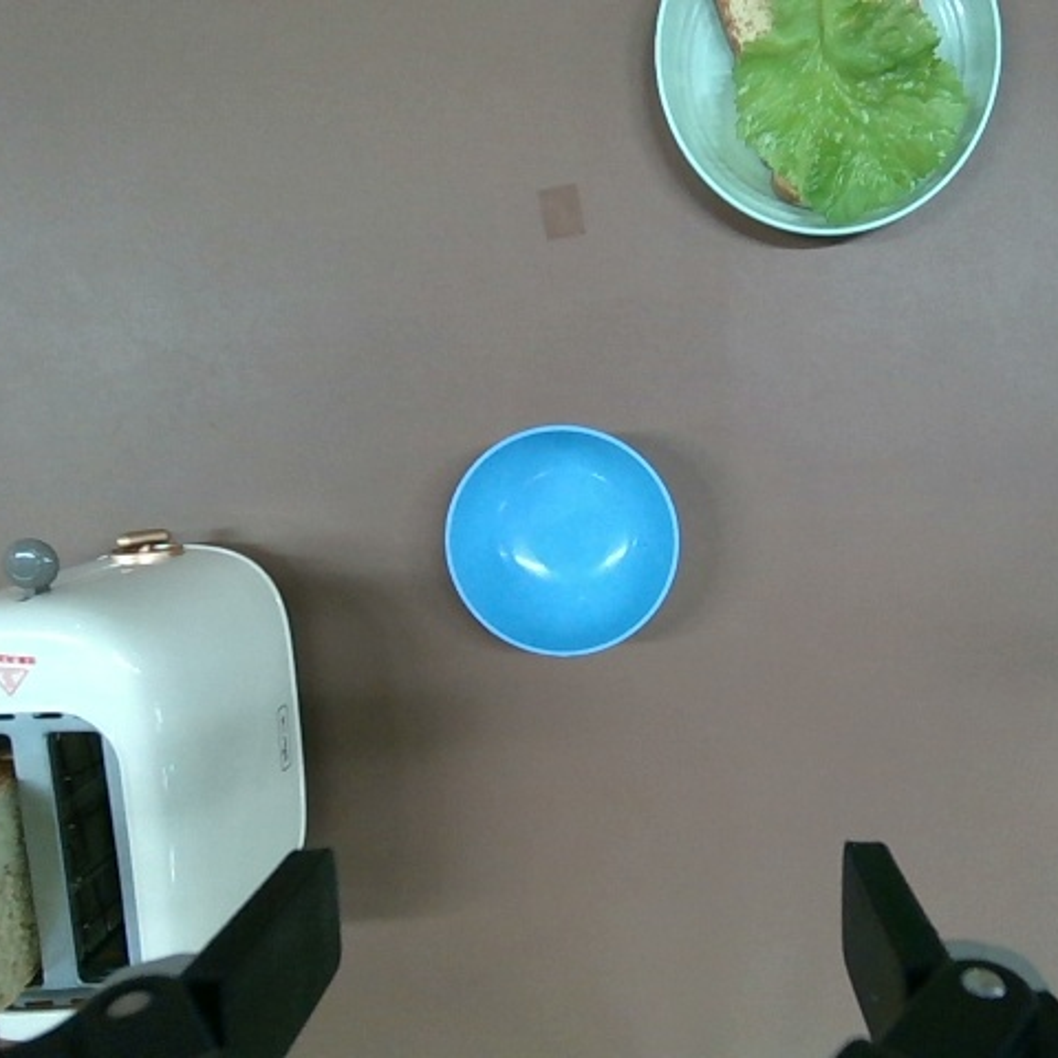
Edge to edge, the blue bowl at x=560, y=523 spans 135 mm.
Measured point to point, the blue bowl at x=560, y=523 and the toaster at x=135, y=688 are 244 mm apart.
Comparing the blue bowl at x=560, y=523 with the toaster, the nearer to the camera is the toaster.
